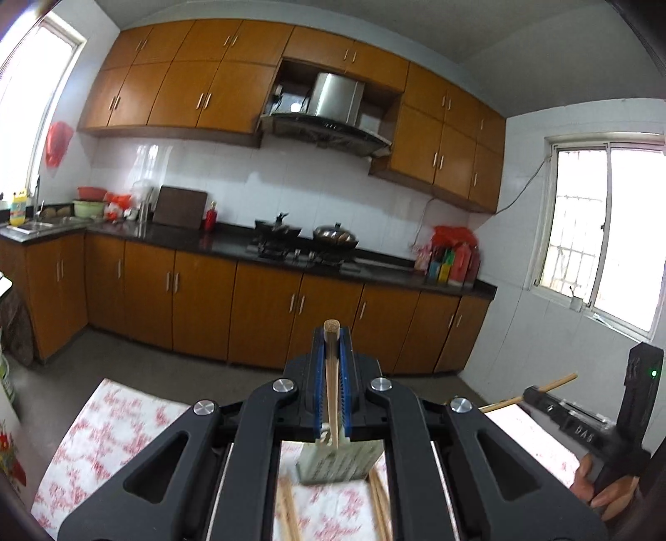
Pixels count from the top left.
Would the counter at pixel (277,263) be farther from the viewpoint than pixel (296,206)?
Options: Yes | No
No
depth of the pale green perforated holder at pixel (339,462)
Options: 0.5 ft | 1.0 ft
1.0 ft
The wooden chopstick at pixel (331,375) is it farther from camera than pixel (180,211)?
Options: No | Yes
No
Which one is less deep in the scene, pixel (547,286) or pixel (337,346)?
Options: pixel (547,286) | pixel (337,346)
pixel (337,346)
